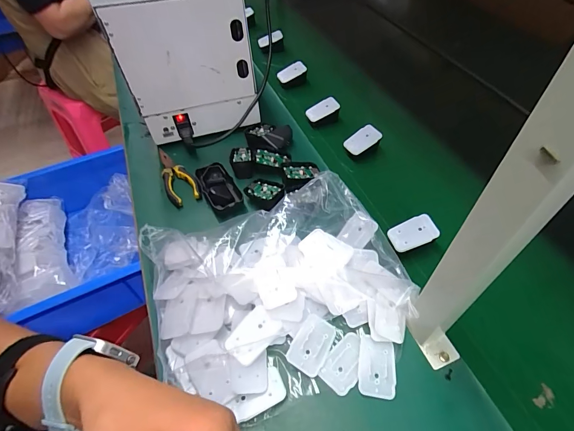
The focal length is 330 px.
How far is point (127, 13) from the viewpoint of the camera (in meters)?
0.483

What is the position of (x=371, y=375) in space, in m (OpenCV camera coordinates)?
(0.101, 0.189, 0.385)

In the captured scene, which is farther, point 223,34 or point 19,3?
point 19,3

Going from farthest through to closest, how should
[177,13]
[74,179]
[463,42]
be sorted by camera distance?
[463,42] > [74,179] > [177,13]

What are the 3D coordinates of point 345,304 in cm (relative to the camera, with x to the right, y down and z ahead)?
(7.6, 11.5, 42.4)

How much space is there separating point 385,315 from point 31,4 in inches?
48.80

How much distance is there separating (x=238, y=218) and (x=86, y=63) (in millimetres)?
1082

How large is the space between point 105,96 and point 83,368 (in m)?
1.196

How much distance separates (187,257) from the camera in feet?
1.542

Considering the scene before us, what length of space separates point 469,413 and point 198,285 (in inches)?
13.95

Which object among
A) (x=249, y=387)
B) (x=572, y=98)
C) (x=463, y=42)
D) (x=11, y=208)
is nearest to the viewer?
(x=572, y=98)

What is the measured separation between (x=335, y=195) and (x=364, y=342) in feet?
0.681

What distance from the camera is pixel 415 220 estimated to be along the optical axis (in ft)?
1.613

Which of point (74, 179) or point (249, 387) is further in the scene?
point (74, 179)

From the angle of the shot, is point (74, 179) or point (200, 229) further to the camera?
point (74, 179)

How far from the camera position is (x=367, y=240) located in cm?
47.8

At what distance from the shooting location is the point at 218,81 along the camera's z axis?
60.0cm

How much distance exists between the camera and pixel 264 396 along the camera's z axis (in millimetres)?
373

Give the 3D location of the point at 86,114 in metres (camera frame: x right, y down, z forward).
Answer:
(-0.761, -0.384, 1.316)

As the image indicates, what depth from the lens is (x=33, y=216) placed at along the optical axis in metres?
0.802

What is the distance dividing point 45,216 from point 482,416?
932mm

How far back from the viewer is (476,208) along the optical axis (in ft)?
0.833

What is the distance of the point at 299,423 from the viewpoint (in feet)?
1.191
